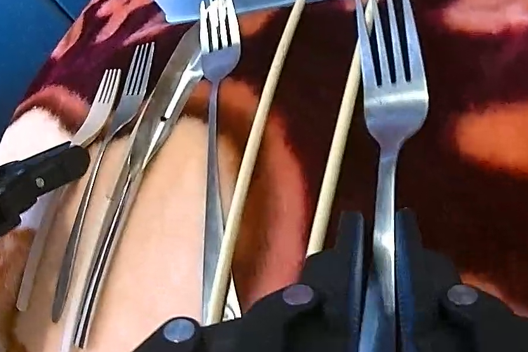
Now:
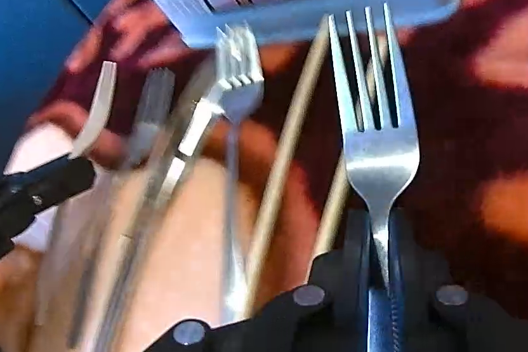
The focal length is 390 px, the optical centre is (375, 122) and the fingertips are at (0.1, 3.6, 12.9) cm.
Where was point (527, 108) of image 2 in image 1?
[496, 51]
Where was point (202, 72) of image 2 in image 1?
[183, 44]
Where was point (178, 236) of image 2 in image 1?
[160, 192]
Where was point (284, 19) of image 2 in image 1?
out of view
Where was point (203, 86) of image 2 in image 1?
[184, 56]
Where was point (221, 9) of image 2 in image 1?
out of view
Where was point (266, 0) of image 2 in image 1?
out of view
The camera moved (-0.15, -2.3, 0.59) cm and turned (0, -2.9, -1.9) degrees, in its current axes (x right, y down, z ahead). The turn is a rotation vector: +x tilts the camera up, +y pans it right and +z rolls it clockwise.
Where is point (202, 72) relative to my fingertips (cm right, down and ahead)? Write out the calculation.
Match in image 1: (183, 44)
Lens distortion: too large to triangulate
Depth ≈ 20.1 cm
Right of the camera ≈ -9.6 cm
Down from the camera ≈ -2.8 cm
From the fingertips = (right, down, depth) - fingertips = (-9.6, -2.8, 20.1) - (0.1, 3.6, 12.9) = (-9.7, -6.4, 7.2) cm
Is that point where the fingertips would close? no
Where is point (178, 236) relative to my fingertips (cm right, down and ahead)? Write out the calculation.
Match in image 1: (160, 192)
Lens distortion: too large to triangulate
Depth ≈ 15.5 cm
Right of the camera ≈ -8.9 cm
Down from the camera ≈ 5.2 cm
From the fingertips = (right, down, depth) - fingertips = (-8.9, 5.2, 15.5) - (0.1, 3.6, 12.9) = (-9.0, 1.6, 2.6) cm
Is that point where the fingertips would close? no
